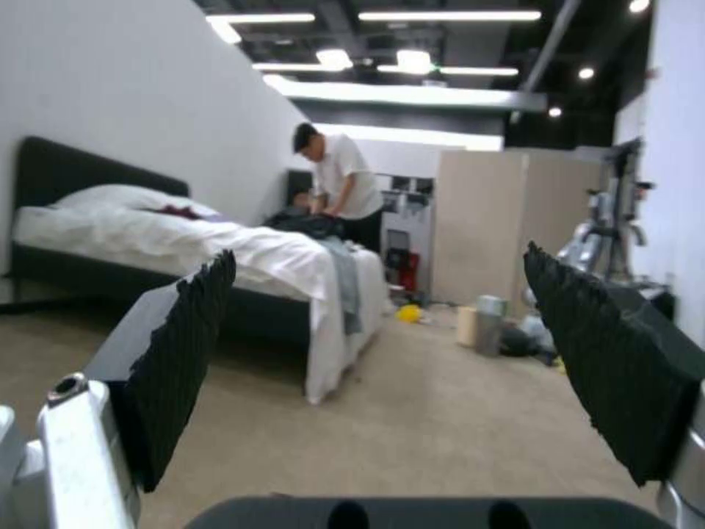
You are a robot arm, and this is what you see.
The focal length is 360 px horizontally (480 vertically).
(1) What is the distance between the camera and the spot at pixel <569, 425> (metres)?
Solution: 1.80 m
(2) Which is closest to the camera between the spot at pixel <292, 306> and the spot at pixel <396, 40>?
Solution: The spot at pixel <292, 306>
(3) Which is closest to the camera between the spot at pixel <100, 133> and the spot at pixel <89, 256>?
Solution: The spot at pixel <89, 256>
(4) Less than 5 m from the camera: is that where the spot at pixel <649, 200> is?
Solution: Yes
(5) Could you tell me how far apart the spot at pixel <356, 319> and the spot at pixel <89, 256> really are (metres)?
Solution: 1.56 m
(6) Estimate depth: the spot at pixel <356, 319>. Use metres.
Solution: 1.96 m
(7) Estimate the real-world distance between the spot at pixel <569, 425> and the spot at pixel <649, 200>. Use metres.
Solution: 2.79 m
